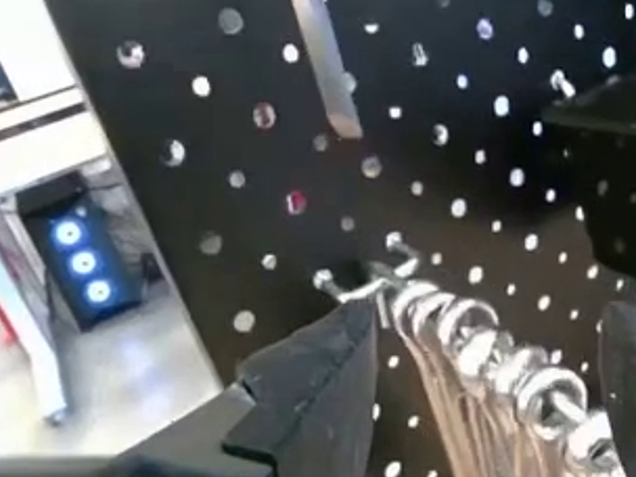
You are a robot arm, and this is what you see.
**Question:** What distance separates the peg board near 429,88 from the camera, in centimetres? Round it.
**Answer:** Approx. 20 cm

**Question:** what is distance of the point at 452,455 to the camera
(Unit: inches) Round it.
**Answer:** Approx. 8 in

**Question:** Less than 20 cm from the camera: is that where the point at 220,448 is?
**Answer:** Yes

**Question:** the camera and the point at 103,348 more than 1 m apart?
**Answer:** Yes

